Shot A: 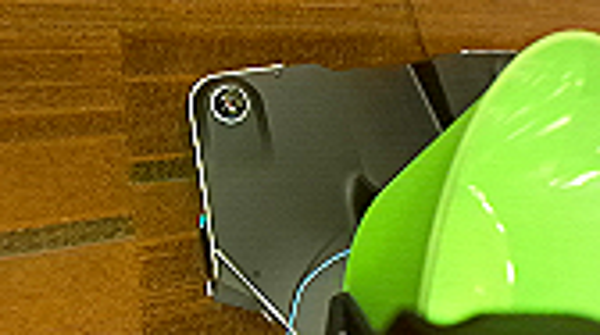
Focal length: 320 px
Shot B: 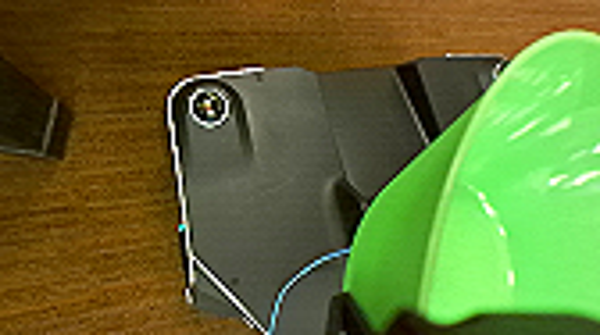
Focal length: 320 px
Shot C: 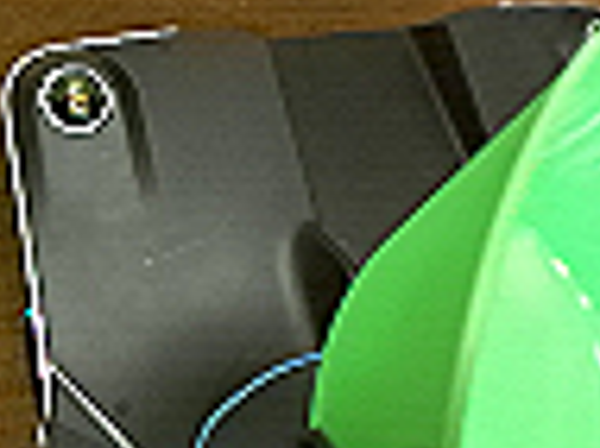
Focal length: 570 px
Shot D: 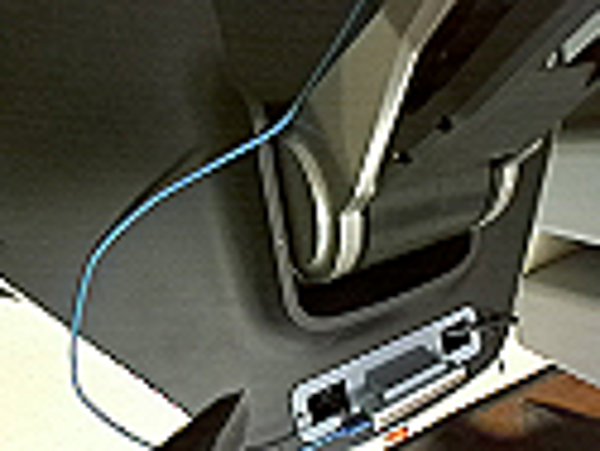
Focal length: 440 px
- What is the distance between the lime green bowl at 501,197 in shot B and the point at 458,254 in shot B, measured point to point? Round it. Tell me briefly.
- Roughly 4 centimeters in a straight line.
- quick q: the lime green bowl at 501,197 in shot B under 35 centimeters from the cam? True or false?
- True.
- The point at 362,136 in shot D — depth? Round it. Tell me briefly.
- 25 centimeters.
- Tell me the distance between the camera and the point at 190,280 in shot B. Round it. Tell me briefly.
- About 40 centimeters from the camera.
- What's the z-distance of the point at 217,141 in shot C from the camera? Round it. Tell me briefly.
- Looks like 47 centimeters.
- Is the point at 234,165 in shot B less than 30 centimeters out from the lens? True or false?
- False.
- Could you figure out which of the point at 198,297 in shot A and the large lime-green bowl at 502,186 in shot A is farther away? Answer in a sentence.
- My answer is the point at 198,297 in shot A.
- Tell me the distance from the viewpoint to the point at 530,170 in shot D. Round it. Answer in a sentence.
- I'd say 49 centimeters.
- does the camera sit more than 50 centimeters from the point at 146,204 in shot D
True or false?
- False.
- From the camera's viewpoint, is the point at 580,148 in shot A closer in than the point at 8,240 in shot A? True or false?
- True.
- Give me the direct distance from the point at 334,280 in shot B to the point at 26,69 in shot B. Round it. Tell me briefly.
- Looks like 80 centimeters.
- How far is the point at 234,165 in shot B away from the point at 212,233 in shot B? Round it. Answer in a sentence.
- It's about 9 centimeters.
